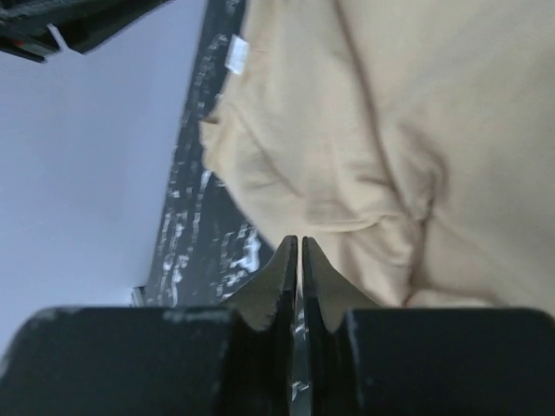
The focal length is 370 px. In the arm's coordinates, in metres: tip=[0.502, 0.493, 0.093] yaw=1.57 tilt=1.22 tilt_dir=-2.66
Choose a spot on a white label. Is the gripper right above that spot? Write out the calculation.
White label: pixel (238, 47)
Spot straight below the gripper: (407, 240)
Offset right in the image ≈ -0.179 m
Offset up in the image ≈ 0.183 m
Image right, in the arm's axes = (cos(yaw), sin(yaw)) = (cos(1.57), sin(1.57)) = (0.001, 1.000)
Image up, in the arm's axes = (-sin(yaw), cos(yaw)) = (-1.000, 0.001)
Move = offset right · image right + offset up · image up = -0.179 · (0.001, 1.000) + 0.183 · (-1.000, 0.001) = (-0.183, -0.179) m
Target = tip + move = (0.502, 0.493) + (-0.183, -0.179) = (0.319, 0.314) m
Length of the move = √((-0.183)² + (-0.179)²) = 0.256 m
Lined up (within 0.02 m)? 0.256 ≥ 0.02, so no
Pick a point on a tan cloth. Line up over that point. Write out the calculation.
Tan cloth: pixel (406, 121)
Spot straight below the gripper: (407, 240)
Offset right in the image ≈ 0.001 m
Offset up in the image ≈ 0.064 m
Image right, in the arm's axes = (cos(yaw), sin(yaw)) = (cos(1.57), sin(1.57)) = (0.001, 1.000)
Image up, in the arm's axes = (-sin(yaw), cos(yaw)) = (-1.000, 0.001)
Move = offset right · image right + offset up · image up = 0.001 · (0.001, 1.000) + 0.064 · (-1.000, 0.001) = (-0.064, 0.001) m
Target = tip + move = (0.502, 0.493) + (-0.064, 0.001) = (0.438, 0.494) m
Length of the move = √((-0.064)² + 0.001²) = 0.064 m
Lined up already (within 0.02 m)? 0.064 ≥ 0.02, so no
